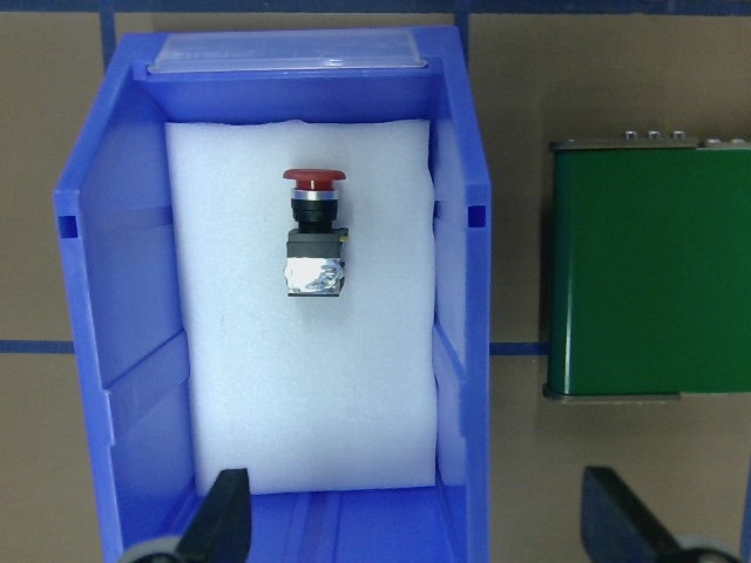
By how much, and which way, is the red mushroom-capped push-button near (311, 178) off to the side of the gripper?
(a) left 0.054 m (b) right 0.054 m
(a)
how far do the fingers have to go forward to get to the red mushroom-capped push-button near (311, 178)
(a) 0.122 m (b) 0.176 m
(b)
End effector frame, image vertical: up or down toward the red mushroom-capped push-button near (311, 178)?
(a) down (b) up
(b)
